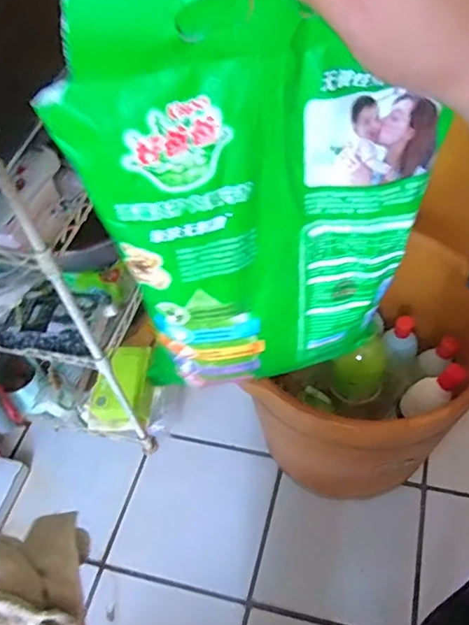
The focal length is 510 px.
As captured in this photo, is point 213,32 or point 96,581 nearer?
point 213,32

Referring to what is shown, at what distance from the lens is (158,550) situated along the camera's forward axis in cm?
82.7

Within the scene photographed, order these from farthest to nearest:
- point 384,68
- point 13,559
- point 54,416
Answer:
point 54,416, point 13,559, point 384,68

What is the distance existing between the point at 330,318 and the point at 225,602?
1.840 ft

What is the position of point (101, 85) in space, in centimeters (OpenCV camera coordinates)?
(-6.9, -11.7, 29.2)

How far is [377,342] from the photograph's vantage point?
784 mm

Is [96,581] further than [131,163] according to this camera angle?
Yes

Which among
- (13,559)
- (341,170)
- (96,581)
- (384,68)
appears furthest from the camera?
(96,581)

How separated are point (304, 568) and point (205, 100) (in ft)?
2.504

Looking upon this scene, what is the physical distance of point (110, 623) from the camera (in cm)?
76.7

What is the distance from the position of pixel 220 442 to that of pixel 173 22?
750mm

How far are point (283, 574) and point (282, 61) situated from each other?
2.501 feet

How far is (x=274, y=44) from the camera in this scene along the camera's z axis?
0.303 m

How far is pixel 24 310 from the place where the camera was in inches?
28.86

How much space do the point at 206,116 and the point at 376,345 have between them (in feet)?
1.803

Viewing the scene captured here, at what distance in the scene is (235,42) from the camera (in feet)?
0.981

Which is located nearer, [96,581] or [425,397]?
[425,397]

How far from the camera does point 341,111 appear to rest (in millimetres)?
337

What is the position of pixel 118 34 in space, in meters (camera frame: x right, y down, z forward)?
(-0.057, -0.136, 0.280)

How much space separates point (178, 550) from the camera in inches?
32.38

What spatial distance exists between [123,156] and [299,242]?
143 mm

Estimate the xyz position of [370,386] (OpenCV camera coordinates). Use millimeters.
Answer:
(219, 120, 805)

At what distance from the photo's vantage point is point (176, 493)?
87.4 centimetres
